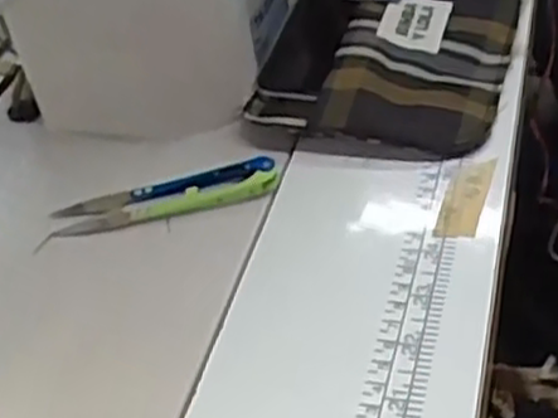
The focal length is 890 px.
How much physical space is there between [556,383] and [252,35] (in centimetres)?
26.3

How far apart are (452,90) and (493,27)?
0.059m

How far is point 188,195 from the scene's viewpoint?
0.418 m

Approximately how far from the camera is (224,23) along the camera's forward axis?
1.434ft

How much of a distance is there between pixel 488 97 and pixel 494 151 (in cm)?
4.3

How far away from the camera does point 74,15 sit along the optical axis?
0.394m

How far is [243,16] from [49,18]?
0.096 metres

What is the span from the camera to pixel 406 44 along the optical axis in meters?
0.468

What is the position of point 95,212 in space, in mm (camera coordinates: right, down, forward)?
(-83, 1, 426)

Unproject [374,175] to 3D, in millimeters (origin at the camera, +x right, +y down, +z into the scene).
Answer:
(46, -16, 422)

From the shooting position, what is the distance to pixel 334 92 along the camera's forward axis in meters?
0.439

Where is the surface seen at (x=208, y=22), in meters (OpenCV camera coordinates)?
(-0.033, -0.089, 0.429)

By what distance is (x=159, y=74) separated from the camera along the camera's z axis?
1.403 ft

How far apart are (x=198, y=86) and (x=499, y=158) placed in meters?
0.149

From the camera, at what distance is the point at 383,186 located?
41.9cm

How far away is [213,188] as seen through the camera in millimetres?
422

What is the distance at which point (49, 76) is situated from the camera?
1.452ft

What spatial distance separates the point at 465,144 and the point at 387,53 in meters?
0.074
